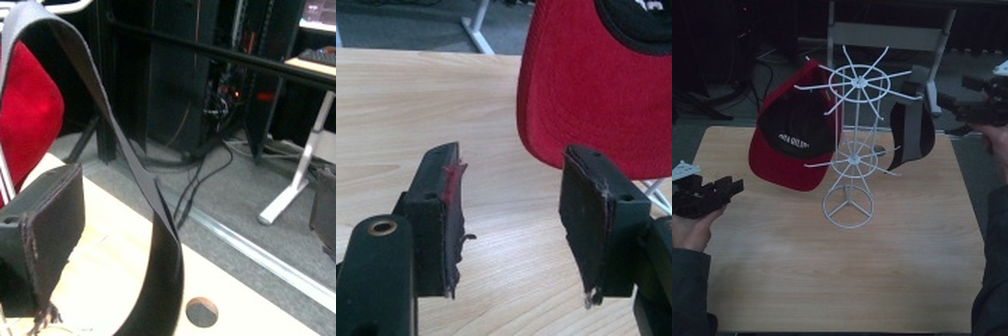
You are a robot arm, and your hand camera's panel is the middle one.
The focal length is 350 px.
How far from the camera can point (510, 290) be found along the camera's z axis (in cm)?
26.8

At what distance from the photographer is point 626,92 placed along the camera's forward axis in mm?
194

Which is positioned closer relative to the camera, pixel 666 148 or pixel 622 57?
pixel 622 57

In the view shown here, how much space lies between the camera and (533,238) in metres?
0.310

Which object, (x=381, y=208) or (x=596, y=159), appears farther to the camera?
(x=381, y=208)

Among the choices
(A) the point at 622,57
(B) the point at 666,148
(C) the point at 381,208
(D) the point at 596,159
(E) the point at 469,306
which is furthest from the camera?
(C) the point at 381,208

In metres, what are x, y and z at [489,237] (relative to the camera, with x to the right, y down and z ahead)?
(-0.013, 0.059, 0.295)

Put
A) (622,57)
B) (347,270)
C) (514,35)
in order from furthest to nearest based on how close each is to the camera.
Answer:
(514,35), (622,57), (347,270)

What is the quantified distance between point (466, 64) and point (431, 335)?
1.170 feet

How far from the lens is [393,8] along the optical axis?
177.1cm

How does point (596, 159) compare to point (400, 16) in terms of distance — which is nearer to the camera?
point (596, 159)

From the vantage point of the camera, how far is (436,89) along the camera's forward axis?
410 millimetres

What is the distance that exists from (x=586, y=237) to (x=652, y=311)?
0.071 feet

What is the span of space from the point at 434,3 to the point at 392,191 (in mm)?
1972

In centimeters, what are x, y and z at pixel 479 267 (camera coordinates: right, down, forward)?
(-2.0, 7.8, 27.2)

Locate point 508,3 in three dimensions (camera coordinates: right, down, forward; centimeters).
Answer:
(2.4, -113.3, 236.0)

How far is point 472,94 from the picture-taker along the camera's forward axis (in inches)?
16.93

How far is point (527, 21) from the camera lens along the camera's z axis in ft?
7.437

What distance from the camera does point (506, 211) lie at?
0.321m

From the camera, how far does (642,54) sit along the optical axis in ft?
0.613

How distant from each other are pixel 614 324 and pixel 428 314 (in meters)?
0.149

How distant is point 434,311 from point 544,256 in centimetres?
10.8

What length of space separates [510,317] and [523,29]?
7.033 ft
